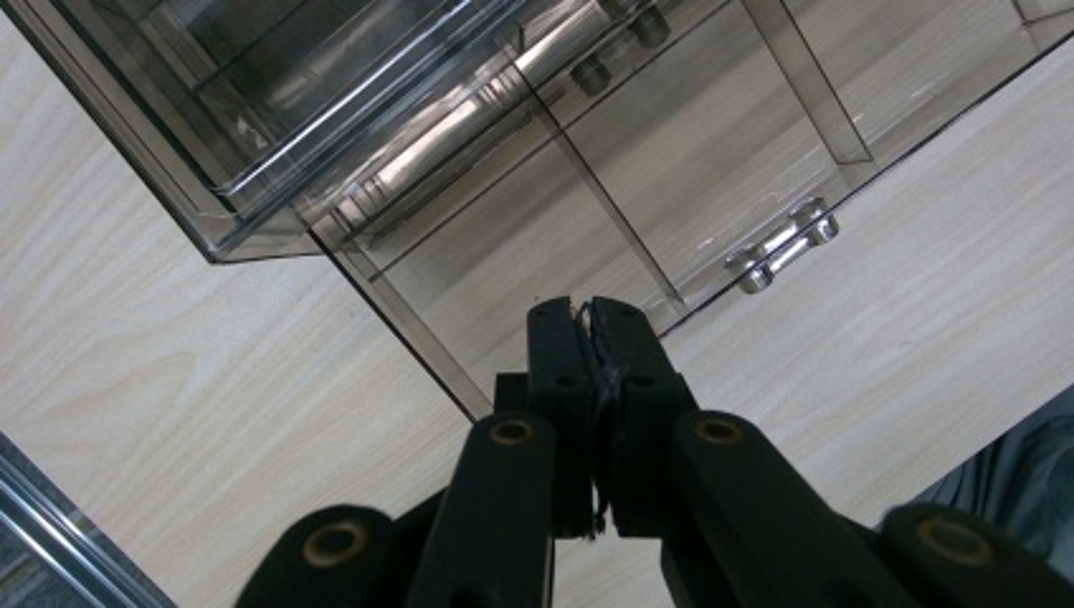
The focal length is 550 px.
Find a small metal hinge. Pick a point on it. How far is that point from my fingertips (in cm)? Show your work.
Where the fingertips would meet: at (584, 340), depth ≈ 11.4 cm
Small metal hinge: at (806, 231), depth ≈ 16.8 cm
Forward = object depth - fingertip depth = 16.8 - 11.4 = 5.4 cm
Right of the fingertips ≈ 7.3 cm
Down from the fingertips ≈ -3.0 cm
Distance = √(forward² + right² + down²) = √(5.4² + 7.3² + (-3.0)²) = 9.6 cm
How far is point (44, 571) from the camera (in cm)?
87.5
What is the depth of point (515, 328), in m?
0.22
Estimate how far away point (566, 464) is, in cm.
8.0
